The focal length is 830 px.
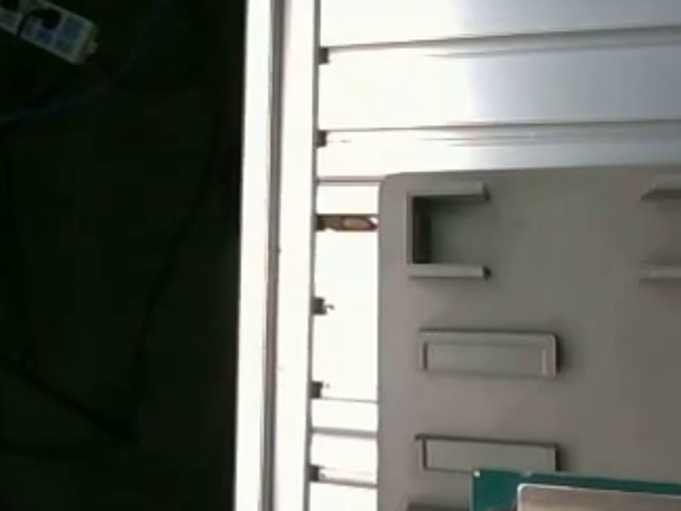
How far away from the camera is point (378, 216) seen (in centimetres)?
37.7

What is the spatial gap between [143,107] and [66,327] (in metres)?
0.355

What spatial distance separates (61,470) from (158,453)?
0.541ft

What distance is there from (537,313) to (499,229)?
0.038 m

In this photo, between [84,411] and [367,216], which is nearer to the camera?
[367,216]

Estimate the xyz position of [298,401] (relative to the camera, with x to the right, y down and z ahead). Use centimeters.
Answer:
(-2.0, 6.6, 38.0)

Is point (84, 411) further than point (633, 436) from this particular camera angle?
Yes

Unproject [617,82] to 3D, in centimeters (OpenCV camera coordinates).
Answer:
(11.3, -7.2, 36.8)

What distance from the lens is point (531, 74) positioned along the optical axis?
1.223ft

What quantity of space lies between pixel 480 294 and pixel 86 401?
0.981m

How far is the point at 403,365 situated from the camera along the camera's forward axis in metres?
0.369

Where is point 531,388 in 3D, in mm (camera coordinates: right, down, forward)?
(78, 55, 360)

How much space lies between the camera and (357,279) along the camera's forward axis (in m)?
0.383

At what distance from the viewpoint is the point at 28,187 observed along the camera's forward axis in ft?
4.086

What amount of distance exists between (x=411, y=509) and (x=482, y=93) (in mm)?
182

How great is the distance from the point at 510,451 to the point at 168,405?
910mm

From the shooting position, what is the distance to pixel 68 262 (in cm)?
123.0

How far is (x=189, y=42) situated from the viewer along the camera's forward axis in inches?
47.47

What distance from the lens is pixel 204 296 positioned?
3.904ft

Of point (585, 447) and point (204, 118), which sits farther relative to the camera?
point (204, 118)

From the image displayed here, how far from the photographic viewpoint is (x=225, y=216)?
3.897ft
